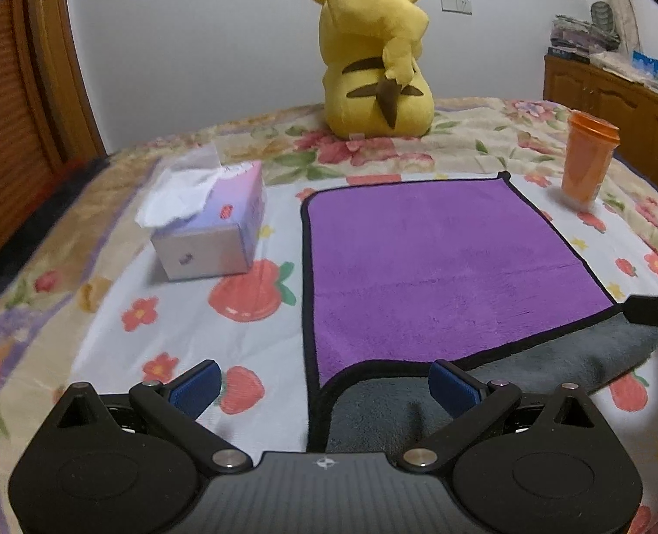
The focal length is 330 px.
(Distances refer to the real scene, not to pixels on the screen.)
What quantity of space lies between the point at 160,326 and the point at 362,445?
202 mm

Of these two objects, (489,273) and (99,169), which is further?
(99,169)

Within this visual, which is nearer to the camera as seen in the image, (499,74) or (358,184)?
(358,184)

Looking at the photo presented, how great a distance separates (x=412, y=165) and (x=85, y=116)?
1700 mm

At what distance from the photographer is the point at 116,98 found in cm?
127.2

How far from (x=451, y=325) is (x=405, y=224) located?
136 mm

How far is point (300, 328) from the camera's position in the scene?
24.1 cm

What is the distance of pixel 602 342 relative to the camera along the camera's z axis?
7.10 inches

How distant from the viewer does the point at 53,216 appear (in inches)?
17.60

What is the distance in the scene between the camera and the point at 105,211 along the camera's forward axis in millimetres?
456

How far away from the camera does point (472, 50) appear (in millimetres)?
1297

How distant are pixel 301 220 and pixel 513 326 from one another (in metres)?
0.24

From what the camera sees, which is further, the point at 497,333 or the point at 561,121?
the point at 561,121

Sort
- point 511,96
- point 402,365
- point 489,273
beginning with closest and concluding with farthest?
1. point 402,365
2. point 489,273
3. point 511,96

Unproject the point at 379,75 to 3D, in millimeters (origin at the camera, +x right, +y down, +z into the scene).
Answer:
(95, -366, 531)

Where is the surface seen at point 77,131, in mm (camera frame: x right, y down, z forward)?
(-1270, -718, 1160)

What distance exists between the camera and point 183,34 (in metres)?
1.15

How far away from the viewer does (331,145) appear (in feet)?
1.89

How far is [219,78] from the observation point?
1.33m

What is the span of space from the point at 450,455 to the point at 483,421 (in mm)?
18

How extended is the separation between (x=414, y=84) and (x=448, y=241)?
43.1 centimetres

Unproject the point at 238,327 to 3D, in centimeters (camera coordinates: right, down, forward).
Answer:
(-7.2, 4.8, 24.6)

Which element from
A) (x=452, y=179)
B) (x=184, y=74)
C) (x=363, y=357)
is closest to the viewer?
(x=363, y=357)
